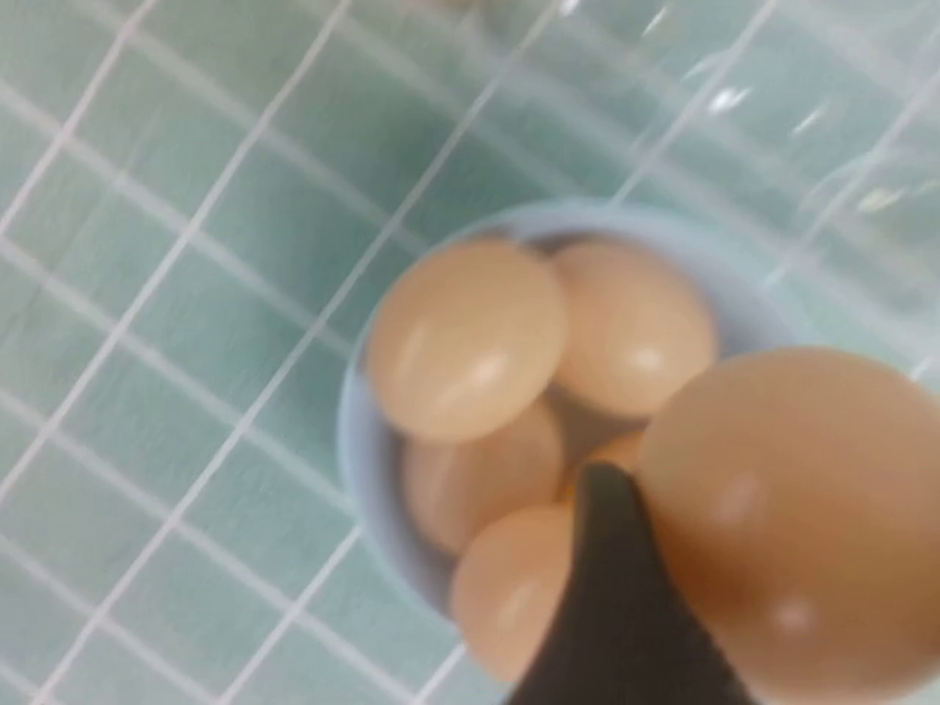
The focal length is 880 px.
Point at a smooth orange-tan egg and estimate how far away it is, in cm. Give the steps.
Location: (467, 334)
Edge pixels: (371, 382), (563, 297)
Size in the image = sqrt((563 - 371)^2 + (382 - 297)^2) = 210 px
True size: about 4.9 cm
Distance = focal length * true size / size in the image = 880 * 4.9 / 210 = 20.5 cm
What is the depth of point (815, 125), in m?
0.250
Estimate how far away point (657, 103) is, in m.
0.255
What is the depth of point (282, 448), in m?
0.279
